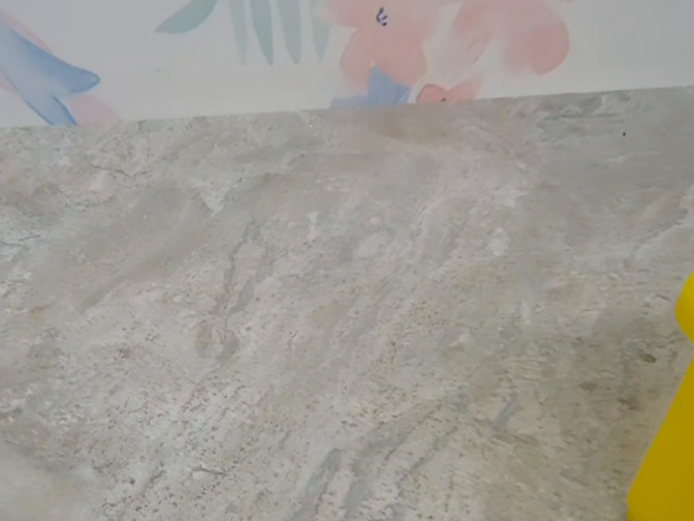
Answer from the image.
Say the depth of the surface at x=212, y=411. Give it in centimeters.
25.0 cm.
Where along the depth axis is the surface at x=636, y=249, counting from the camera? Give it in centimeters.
Around 34.6 cm.
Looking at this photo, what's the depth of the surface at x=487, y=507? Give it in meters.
The surface at x=487, y=507 sits about 0.226 m away.
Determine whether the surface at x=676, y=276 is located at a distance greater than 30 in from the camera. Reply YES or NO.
NO.
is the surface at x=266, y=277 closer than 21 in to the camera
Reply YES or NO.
YES.
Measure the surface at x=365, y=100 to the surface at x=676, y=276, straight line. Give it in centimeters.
That's roughly 22.1 cm.
